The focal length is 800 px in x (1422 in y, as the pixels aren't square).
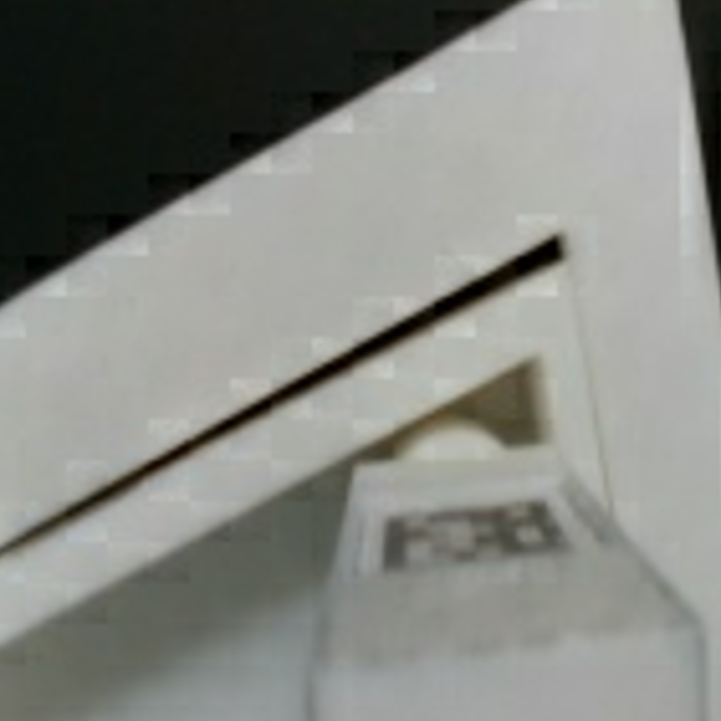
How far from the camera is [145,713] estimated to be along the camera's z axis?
0.439ft

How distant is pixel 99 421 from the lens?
13.2cm

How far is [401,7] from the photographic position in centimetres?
14.9

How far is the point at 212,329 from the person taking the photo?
12.9 cm

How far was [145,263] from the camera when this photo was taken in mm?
130

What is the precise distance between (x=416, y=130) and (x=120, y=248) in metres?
0.047

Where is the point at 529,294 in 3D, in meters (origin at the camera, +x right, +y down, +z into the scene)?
(0.026, -0.006, 0.122)

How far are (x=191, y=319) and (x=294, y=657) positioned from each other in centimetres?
3.4

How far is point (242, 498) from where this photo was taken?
5.16 inches

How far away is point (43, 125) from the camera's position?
0.161 meters

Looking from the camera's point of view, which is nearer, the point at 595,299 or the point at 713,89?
the point at 595,299

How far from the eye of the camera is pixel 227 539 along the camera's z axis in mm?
135

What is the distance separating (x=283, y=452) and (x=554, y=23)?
0.056 meters

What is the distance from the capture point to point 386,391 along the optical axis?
12.6 cm

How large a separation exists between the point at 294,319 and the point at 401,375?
1.7 centimetres

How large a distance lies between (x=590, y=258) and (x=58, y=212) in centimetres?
10.1

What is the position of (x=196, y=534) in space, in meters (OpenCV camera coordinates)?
(-0.026, 0.016, 0.133)

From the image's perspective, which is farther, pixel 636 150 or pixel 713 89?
pixel 713 89

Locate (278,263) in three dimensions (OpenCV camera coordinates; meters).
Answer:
(-0.013, -0.008, 0.127)

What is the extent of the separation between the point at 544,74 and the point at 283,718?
6.9 centimetres
